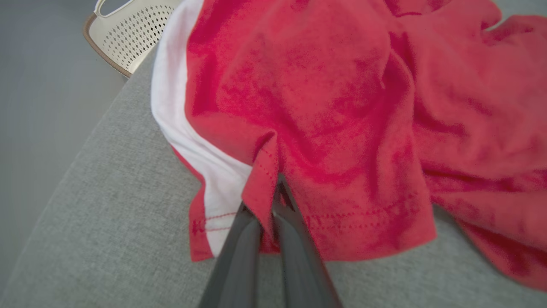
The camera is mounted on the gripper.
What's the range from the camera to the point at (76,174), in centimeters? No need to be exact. 12 cm
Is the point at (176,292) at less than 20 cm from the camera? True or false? true
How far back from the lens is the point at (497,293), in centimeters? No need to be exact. 9 cm
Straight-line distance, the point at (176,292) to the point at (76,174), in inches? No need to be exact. 4 in
